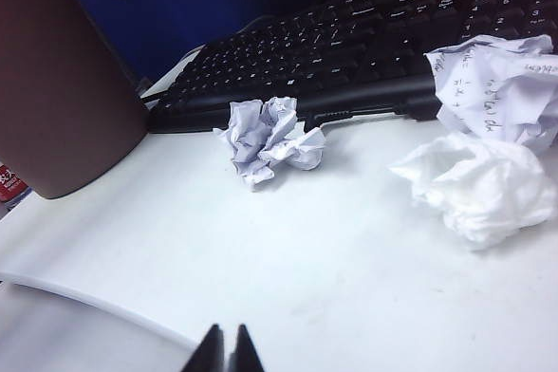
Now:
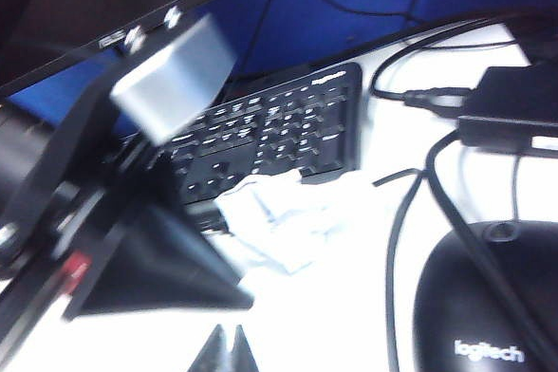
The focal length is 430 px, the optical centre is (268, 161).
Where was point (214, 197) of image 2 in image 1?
[401, 76]
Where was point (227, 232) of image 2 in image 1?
[414, 114]
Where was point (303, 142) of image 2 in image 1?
[535, 13]
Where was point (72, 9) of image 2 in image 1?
out of view
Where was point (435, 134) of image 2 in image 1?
out of view
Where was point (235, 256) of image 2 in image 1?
[424, 144]
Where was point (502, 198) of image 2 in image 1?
out of view
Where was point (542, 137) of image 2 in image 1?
out of view
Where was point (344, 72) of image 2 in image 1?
out of view
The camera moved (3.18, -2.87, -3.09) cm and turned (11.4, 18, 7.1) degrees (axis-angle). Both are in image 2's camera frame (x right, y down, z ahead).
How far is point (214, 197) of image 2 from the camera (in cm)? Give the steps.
Match in image 1: (401, 76)
Lens distortion: small
With the camera's turn undone = (401, 76) rotated by (-11.4, -18, -7.1) degrees = (255, 158)
Parallax in x = 255 − 214 = 41 px
Pixels from centre = 255 − 268 = -13 px
Depth = (focal length × move right − pixels from centre × move ahead) ÷ parallax = (430 × 3.18 − (-13) × (-3.09)) ÷ 41 = (1367.4 − 40.17) ÷ 41 = 1327.23 ÷ 41 = 32.4 cm
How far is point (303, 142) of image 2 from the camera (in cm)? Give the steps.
Match in image 1: (535, 13)
Lens distortion: small
With the camera's turn undone = (535, 13) rotated by (-11.4, -18, -7.1) degrees = (355, 97)
Parallax in x = 355 − 303 = 52 px
Pixels from centre = 355 − 268 = 87 px
Depth = (focal length × move right − pixels from centre × move ahead) ÷ parallax = (430 × 3.18 − 87 × (-3.09)) ÷ 52 = (1367.4 − (-268.83)) ÷ 52 = 1636.23 ÷ 52 = 31.5 cm
